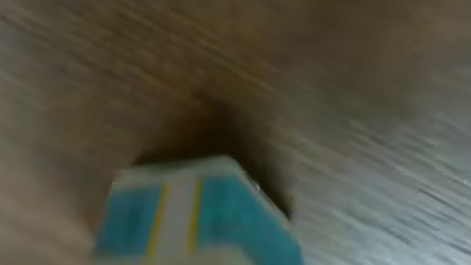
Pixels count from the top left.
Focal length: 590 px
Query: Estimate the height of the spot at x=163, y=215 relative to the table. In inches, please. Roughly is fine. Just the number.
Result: 1
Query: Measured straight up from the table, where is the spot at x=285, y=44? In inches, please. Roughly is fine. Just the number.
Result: 0
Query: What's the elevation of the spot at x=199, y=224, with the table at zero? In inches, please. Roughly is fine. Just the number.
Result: 1
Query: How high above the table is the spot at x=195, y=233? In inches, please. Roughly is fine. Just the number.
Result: 1
